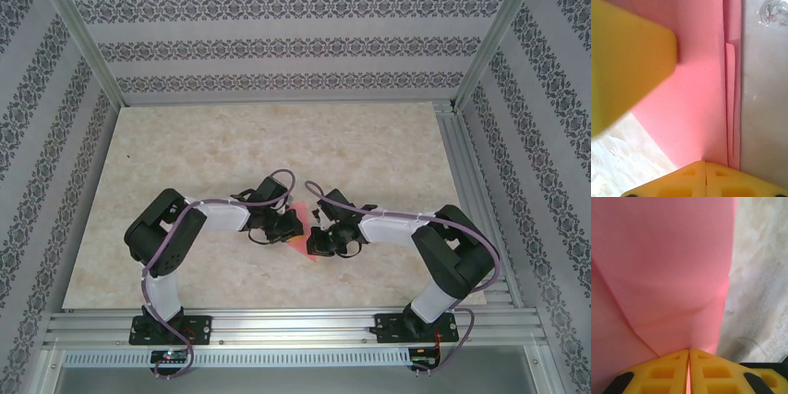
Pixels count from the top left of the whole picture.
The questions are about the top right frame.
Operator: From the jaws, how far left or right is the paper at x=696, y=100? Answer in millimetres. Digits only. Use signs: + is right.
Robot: -5
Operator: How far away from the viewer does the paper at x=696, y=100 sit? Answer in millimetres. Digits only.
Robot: 79
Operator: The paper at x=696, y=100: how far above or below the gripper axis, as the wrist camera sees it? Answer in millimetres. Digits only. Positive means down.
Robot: -35
